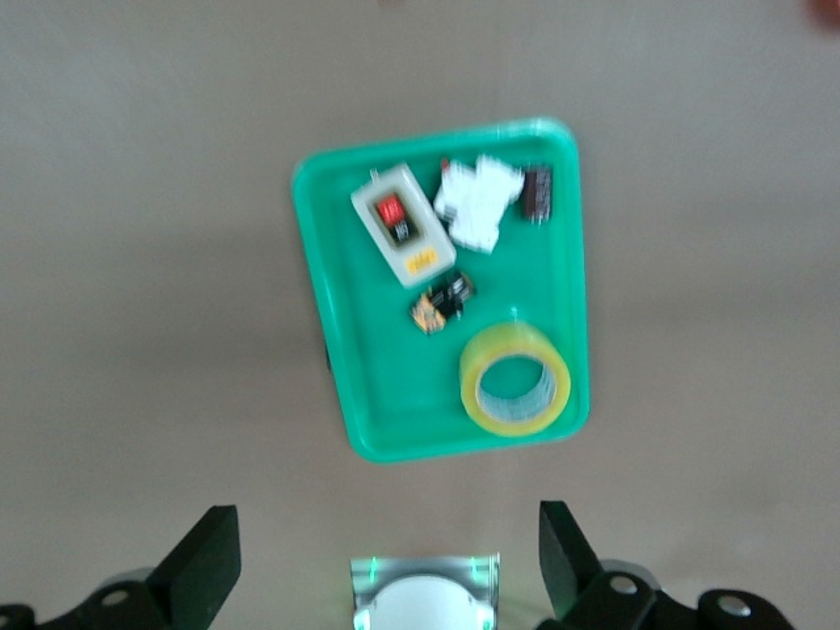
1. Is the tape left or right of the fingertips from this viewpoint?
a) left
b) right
b) right
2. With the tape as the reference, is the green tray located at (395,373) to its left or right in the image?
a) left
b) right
a) left
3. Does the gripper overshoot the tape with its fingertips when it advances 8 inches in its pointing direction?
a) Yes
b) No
b) No
